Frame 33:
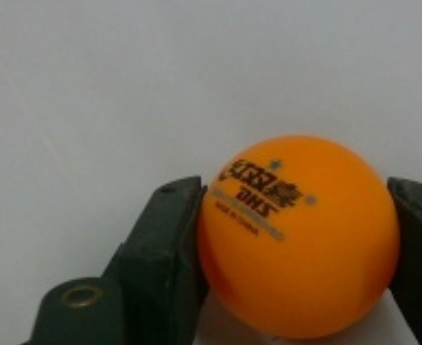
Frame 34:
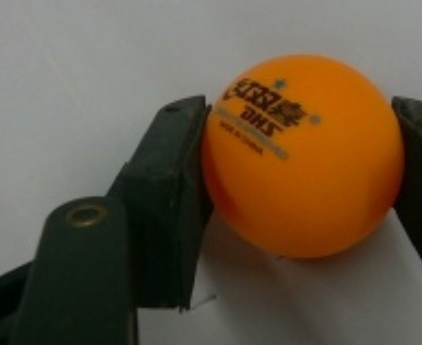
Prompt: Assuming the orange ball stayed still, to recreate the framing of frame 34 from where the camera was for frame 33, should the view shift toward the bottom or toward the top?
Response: toward the bottom

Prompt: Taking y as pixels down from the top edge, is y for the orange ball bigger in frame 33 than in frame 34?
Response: yes

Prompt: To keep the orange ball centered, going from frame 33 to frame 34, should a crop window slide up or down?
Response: up

